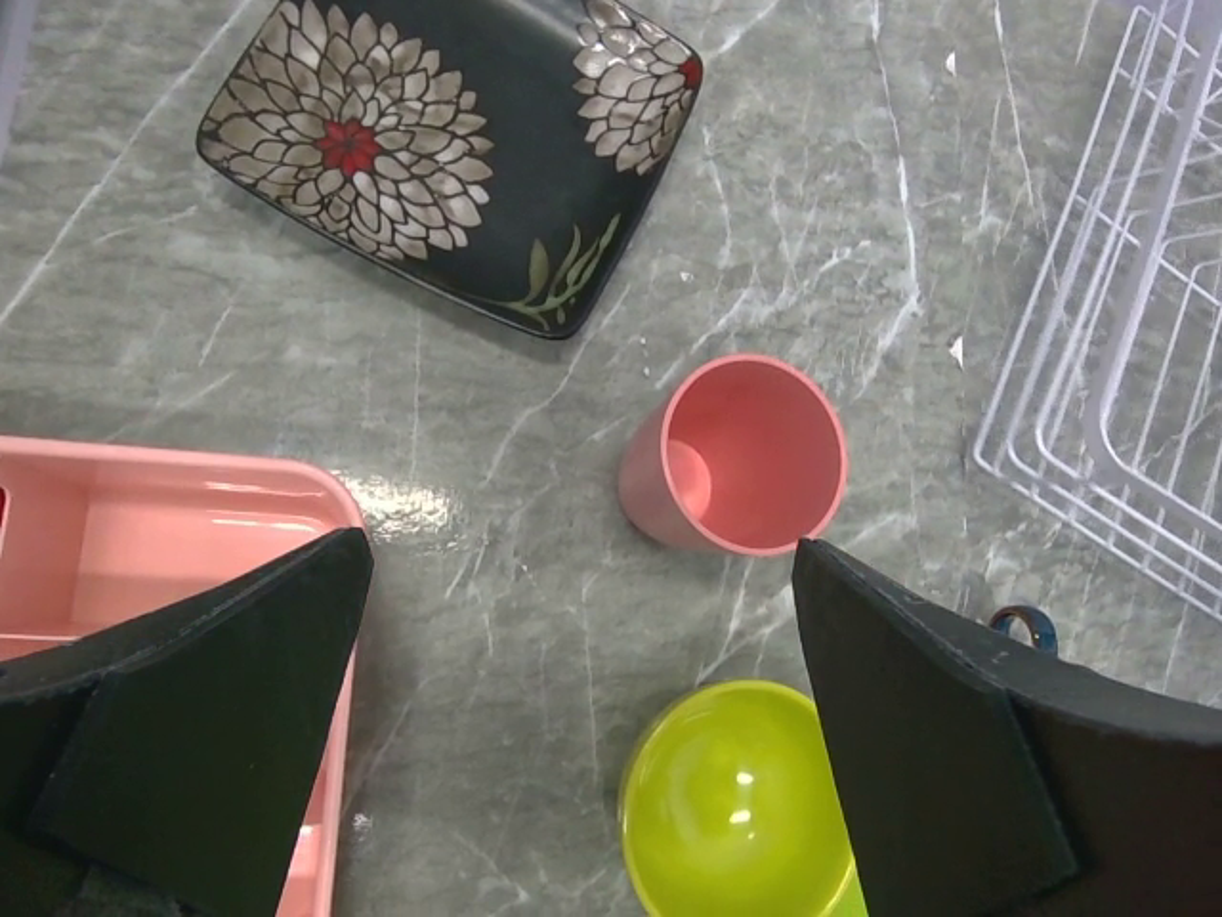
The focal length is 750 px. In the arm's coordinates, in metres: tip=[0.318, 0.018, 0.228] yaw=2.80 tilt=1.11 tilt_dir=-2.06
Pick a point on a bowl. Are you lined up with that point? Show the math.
Bowl: at (732, 822)
Going straight down, the gripper lands at: (471, 589)
Error right in the picture ≈ 0.123 m
Error up in the picture ≈ -0.106 m
Picture right, in the arm's axes = (cos(yaw), sin(yaw)) = (cos(2.80), sin(2.80)) = (-0.942, 0.335)
Picture up, in the arm's axes = (-sin(yaw), cos(yaw)) = (-0.335, -0.942)
Move = error right × picture right + error up × picture up = 0.123 × (-0.942, 0.335) + (-0.106) × (-0.335, -0.942) = (-0.080, 0.141) m
Goal = tip + move = (0.318, 0.018) + (-0.080, 0.141) = (0.238, 0.159) m
Distance to move = √((-0.080)² + 0.141²) = 0.162 m
Lined up (within 0.02 m)? 0.162 ≥ 0.02, so no
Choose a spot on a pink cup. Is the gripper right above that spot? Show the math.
Pink cup: at (736, 467)
Going straight down, the gripper lands at: (471, 589)
Error right in the picture ≈ 0.124 m
Error up in the picture ≈ 0.061 m
Picture right, in the arm's axes = (cos(yaw), sin(yaw)) = (cos(2.80), sin(2.80)) = (-0.942, 0.335)
Picture up, in the arm's axes = (-sin(yaw), cos(yaw)) = (-0.335, -0.942)
Move = error right × picture right + error up × picture up = 0.124 × (-0.942, 0.335) + 0.061 × (-0.335, -0.942) = (-0.137, -0.016) m
Goal = tip + move = (0.318, 0.018) + (-0.137, -0.016) = (0.181, 0.002) m
Distance to move = √((-0.137)² + (-0.016)²) = 0.138 m
Lined up (within 0.02 m)? 0.138 ≥ 0.02, so no
